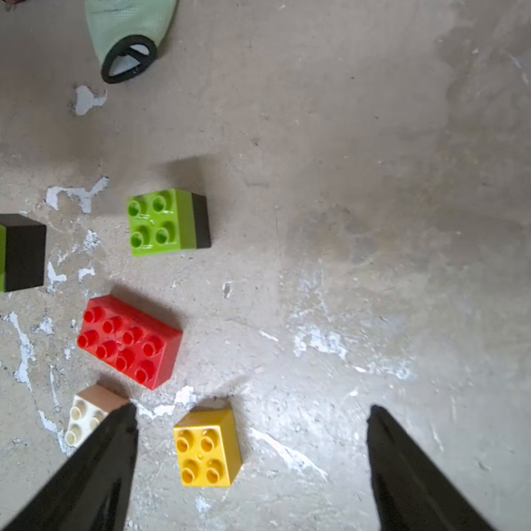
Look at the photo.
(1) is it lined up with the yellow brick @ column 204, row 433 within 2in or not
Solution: no
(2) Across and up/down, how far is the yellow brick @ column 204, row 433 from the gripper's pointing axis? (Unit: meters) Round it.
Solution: The gripper should go 0.02m to the left and 0.10m down.
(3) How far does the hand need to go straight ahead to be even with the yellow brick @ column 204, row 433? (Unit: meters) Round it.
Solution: That'd be 0.07m.
